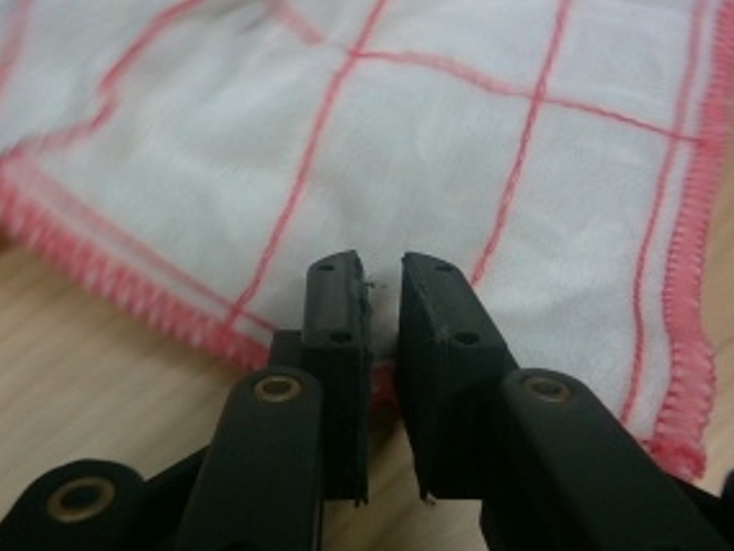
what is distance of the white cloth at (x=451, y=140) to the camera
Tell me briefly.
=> The distance between the lens and the white cloth at (x=451, y=140) is 13.5cm.
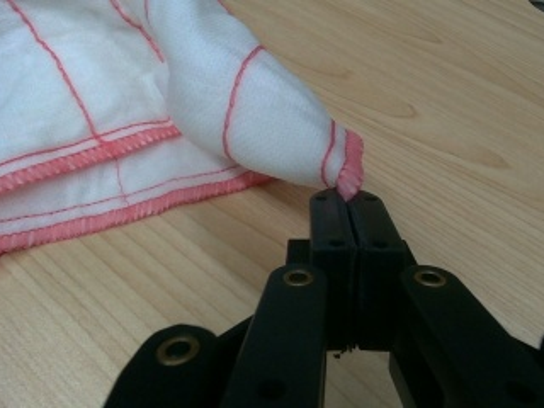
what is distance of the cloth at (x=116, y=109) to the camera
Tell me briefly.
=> The distance between the lens and the cloth at (x=116, y=109) is 17.2cm.
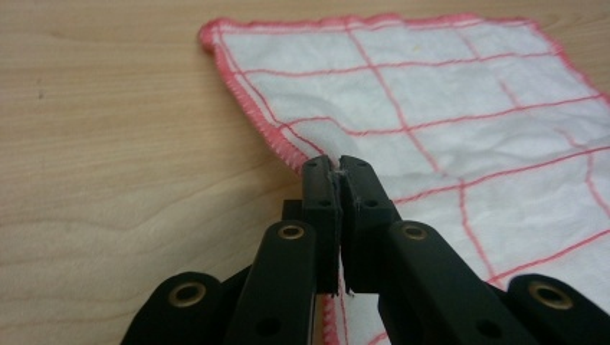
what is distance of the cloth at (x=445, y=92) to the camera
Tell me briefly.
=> The distance between the lens and the cloth at (x=445, y=92) is 19.7cm.
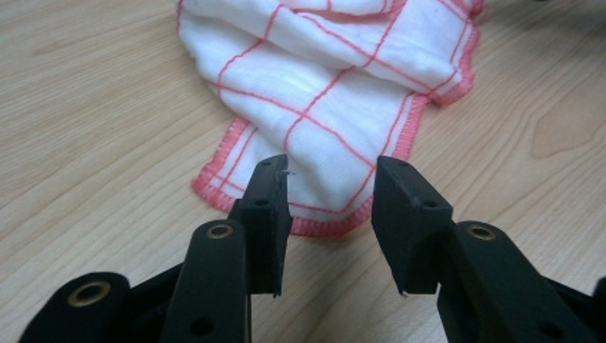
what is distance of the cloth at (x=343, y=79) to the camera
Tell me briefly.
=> The distance between the lens and the cloth at (x=343, y=79) is 16.2cm.
